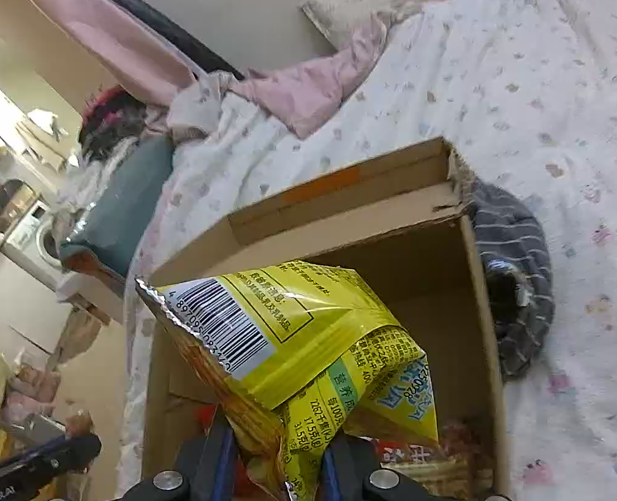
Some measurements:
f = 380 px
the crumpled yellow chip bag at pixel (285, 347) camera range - 4 in
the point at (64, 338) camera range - 89 in
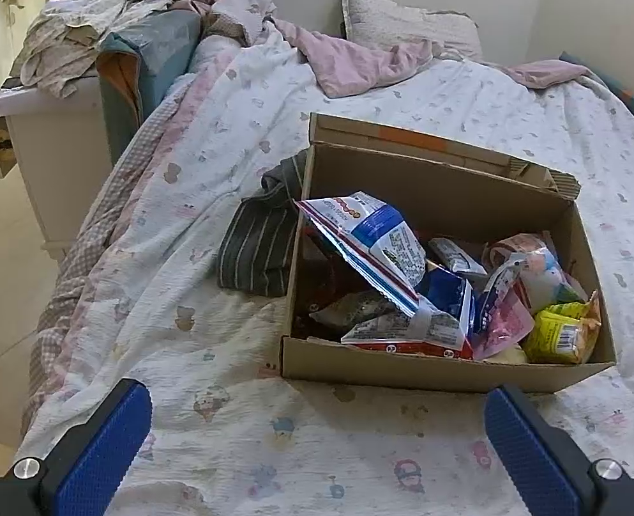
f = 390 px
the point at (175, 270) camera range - 15 in
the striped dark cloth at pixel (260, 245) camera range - 15 in
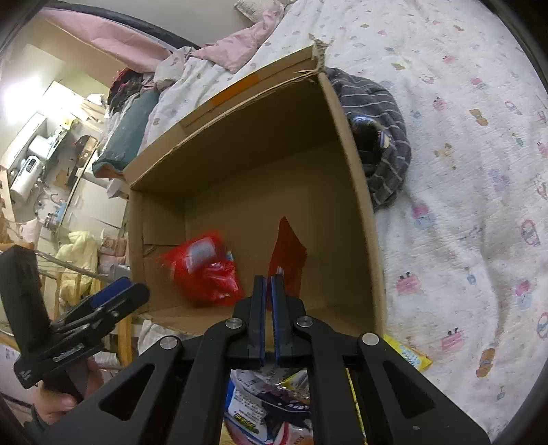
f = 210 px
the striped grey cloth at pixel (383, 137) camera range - 6 in
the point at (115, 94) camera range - 26 in
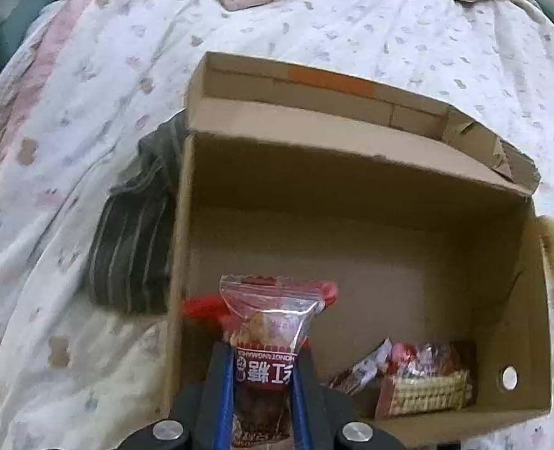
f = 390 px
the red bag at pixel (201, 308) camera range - 10 in
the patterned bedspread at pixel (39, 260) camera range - 11 in
